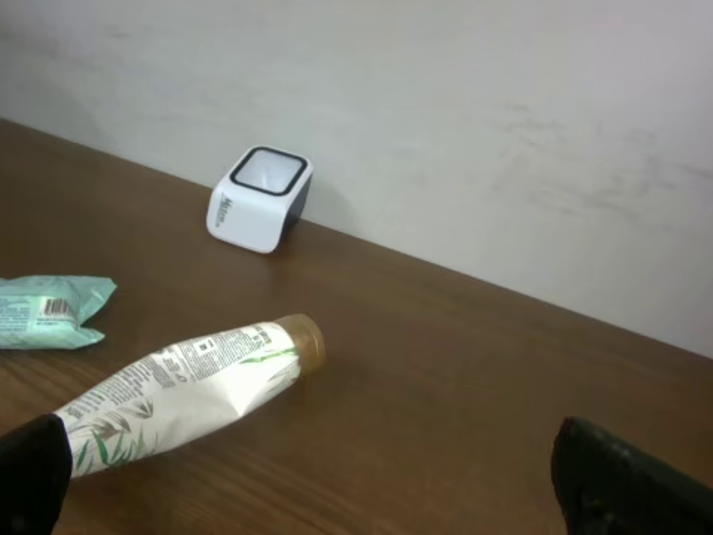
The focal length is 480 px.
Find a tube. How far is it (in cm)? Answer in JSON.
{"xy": [201, 381], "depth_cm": 30.2}
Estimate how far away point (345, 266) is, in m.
0.57
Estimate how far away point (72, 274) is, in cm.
44.3
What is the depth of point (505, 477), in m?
0.33
